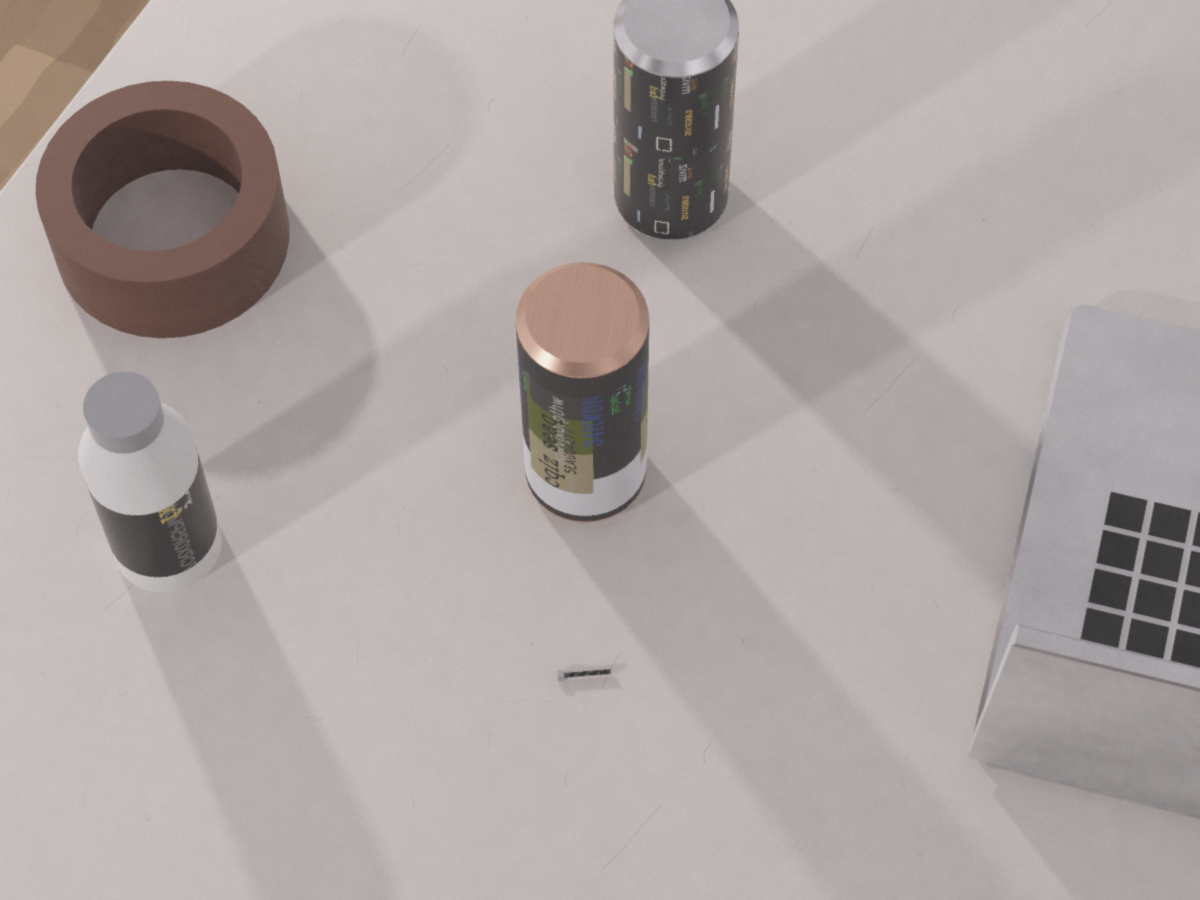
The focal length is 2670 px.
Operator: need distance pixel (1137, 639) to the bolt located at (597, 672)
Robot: A string stretched from pixel (1137, 639) to the bolt located at (597, 672) would measure 8.9 inches.
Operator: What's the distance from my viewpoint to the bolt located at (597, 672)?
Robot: The depth of the bolt located at (597, 672) is 44.1 inches.
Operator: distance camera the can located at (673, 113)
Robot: From the viewpoint of this photo, the can located at (673, 113) is 44.7 inches away.
